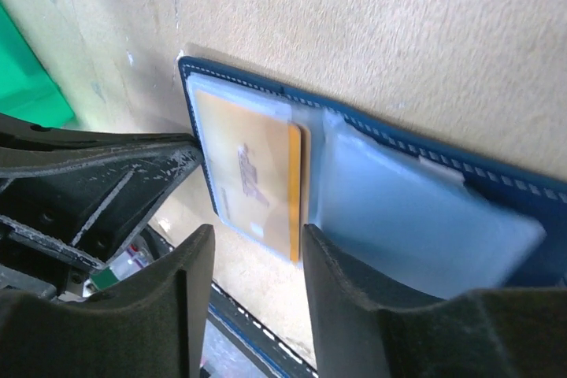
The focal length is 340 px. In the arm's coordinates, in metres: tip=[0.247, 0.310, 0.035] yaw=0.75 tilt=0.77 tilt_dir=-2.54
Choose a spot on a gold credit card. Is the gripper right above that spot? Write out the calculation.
Gold credit card: pixel (251, 139)
Going straight down, the gripper lands at: (279, 212)
Gap right in the image ≈ -0.015 m
Gap up in the image ≈ 0.033 m
Image right, in the arm's axes = (cos(yaw), sin(yaw)) = (cos(0.75), sin(0.75)) = (0.732, 0.682)
Image up, in the arm's axes = (-sin(yaw), cos(yaw)) = (-0.682, 0.732)
Move = gap right * image right + gap up * image up = -0.015 * (0.732, 0.682) + 0.033 * (-0.682, 0.732) = (-0.033, 0.014) m
Goal = tip + move = (0.247, 0.310) + (-0.033, 0.014) = (0.214, 0.324) m
Length of the move = sqrt((-0.033)^2 + 0.014^2) = 0.036 m
Lined up (within 0.02 m)? 0.036 >= 0.02, so no
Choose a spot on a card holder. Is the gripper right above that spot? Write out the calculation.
Card holder: pixel (546, 198)
Going straight down, the gripper lands at: (279, 212)
Gap right in the image ≈ 0.076 m
Gap up in the image ≈ 0.060 m
Image right, in the arm's axes = (cos(yaw), sin(yaw)) = (cos(0.75), sin(0.75)) = (0.732, 0.682)
Image up, in the arm's axes = (-sin(yaw), cos(yaw)) = (-0.682, 0.732)
Move = gap right * image right + gap up * image up = 0.076 * (0.732, 0.682) + 0.060 * (-0.682, 0.732) = (0.015, 0.096) m
Goal = tip + move = (0.247, 0.310) + (0.015, 0.096) = (0.262, 0.406) m
Length of the move = sqrt(0.015^2 + 0.096^2) = 0.097 m
Lined up (within 0.02 m)? 0.097 >= 0.02, so no
